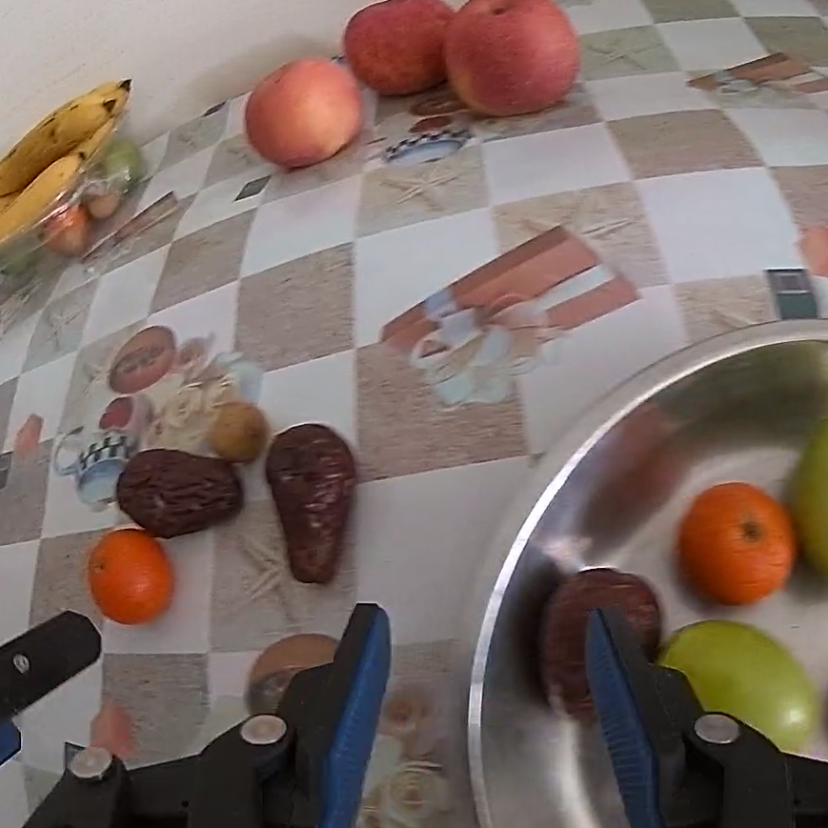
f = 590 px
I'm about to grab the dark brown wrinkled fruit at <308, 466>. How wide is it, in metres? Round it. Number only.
0.03
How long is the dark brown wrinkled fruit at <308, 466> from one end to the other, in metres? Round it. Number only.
0.05
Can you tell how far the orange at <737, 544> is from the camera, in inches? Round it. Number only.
6
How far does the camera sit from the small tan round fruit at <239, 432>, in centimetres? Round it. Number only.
22
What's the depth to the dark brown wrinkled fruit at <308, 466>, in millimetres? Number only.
192
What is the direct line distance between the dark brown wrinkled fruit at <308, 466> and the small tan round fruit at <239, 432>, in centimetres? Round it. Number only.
5
